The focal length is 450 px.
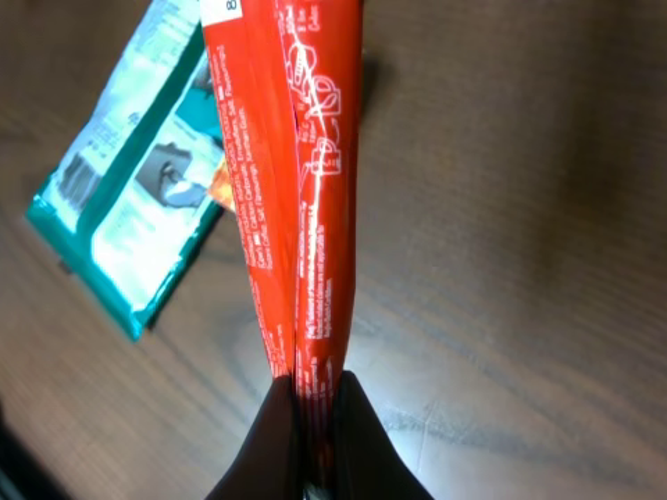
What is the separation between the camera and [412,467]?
0.212m

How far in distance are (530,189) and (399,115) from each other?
0.072 metres

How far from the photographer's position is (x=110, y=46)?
1.022 feet

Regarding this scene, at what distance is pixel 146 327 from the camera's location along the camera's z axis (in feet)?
0.906

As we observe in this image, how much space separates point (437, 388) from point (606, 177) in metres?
0.117

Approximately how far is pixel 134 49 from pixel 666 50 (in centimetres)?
29.0

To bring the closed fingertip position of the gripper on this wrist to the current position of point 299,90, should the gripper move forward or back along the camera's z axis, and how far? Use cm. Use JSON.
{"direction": "back", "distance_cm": 2.3}

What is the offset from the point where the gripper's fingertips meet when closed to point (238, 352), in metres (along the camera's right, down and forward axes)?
(-0.048, 0.023, 0.156)

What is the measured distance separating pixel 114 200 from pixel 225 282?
9.3cm

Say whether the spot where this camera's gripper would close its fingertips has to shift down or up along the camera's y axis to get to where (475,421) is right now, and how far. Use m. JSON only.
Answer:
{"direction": "down", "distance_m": 0.042}

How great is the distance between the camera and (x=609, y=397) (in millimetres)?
187

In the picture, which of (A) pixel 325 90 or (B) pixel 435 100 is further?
(B) pixel 435 100

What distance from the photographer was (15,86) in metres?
0.349

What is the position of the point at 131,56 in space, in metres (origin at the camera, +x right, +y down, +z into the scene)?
(-0.134, -0.129, 0.289)

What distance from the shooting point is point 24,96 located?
0.343 m

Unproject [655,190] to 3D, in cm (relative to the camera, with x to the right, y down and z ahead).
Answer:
(12.9, -2.4, 18.8)

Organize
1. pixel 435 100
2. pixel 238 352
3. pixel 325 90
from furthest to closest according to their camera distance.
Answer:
1. pixel 238 352
2. pixel 435 100
3. pixel 325 90

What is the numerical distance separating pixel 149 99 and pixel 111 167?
5.0cm

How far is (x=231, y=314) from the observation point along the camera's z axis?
0.835ft

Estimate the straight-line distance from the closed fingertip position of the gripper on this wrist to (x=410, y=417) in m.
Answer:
0.134

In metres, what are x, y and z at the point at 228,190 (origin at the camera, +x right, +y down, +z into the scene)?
(-0.047, -0.026, 0.199)

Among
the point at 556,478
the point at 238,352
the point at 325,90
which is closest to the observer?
the point at 325,90

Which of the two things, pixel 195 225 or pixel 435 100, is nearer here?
pixel 435 100

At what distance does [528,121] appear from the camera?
207 millimetres

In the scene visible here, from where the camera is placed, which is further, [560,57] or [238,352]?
[238,352]

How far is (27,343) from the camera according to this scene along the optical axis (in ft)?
1.040

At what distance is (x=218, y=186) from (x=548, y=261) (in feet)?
0.487
